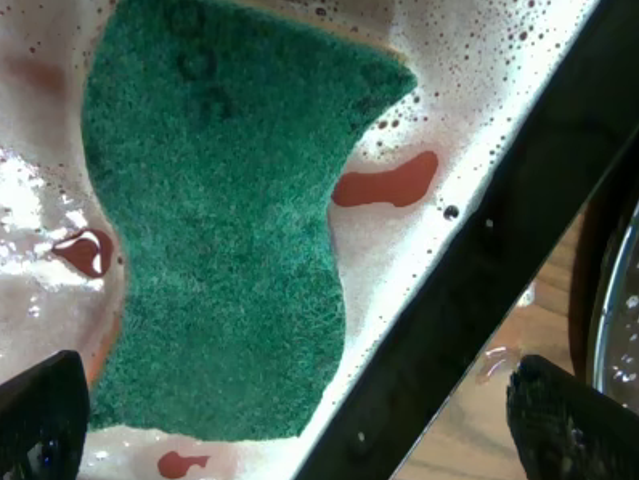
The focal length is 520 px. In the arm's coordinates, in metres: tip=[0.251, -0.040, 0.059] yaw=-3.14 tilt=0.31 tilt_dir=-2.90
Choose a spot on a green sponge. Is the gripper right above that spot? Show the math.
Green sponge: at (215, 212)
Where the gripper would land: (248, 276)
Gap right in the image: about -0.008 m
Gap up in the image: about 0.018 m
Image right, in the arm's axes = (cos(yaw), sin(yaw)) = (cos(-3.14), sin(-3.14)) = (-1.000, -0.002)
Image up, in the arm's axes = (-sin(yaw), cos(yaw)) = (0.002, -1.000)
Move = gap right * image right + gap up * image up = -0.008 * (-1.000, -0.002) + 0.018 * (0.002, -1.000) = (0.008, -0.018) m
New position = tip + move = (0.251, -0.040) + (0.008, -0.018) = (0.259, -0.058) m
Distance to move = sqrt(0.008^2 + (-0.018)^2) = 0.01970 m
Lined up (within 0.02 m)? 0.01970 < 0.02, so yes
